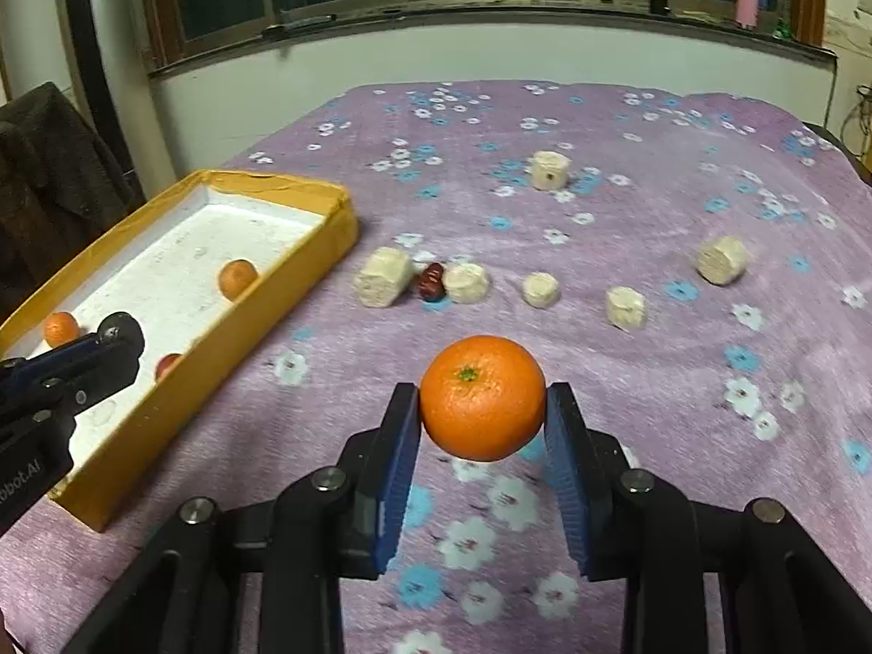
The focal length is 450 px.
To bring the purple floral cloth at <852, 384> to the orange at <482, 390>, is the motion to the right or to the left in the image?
left
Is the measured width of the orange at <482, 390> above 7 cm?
nope
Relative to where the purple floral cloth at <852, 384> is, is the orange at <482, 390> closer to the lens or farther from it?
closer
